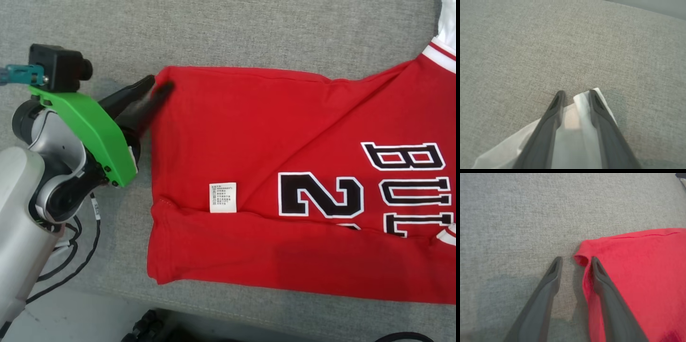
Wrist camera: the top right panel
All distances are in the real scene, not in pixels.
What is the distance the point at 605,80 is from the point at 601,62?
19 millimetres

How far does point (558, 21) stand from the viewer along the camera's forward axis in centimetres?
12.6

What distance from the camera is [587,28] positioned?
4.81 inches

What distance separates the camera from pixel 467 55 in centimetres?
11.7

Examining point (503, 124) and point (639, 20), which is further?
point (639, 20)

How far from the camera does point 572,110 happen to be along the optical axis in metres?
0.102

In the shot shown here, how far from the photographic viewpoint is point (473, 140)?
0.316 ft

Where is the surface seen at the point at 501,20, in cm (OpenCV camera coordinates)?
(-8.1, -7.3, 12.8)

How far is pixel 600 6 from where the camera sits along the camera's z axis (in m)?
0.130

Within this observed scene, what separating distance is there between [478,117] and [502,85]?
3.5cm

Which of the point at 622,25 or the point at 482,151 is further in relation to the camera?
the point at 622,25

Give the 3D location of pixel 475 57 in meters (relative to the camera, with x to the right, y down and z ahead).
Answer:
(-0.100, -0.028, 0.116)

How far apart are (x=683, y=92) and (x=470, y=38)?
0.220m

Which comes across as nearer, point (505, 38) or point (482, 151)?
point (482, 151)

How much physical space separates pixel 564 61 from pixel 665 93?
9.6cm

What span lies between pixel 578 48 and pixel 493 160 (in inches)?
4.91

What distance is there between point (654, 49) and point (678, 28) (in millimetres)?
41

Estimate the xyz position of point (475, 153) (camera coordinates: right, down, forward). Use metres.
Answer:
(-0.083, 0.059, 0.094)

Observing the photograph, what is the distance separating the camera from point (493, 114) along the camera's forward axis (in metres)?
0.100

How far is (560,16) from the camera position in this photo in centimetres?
12.7

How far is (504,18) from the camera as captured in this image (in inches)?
5.05
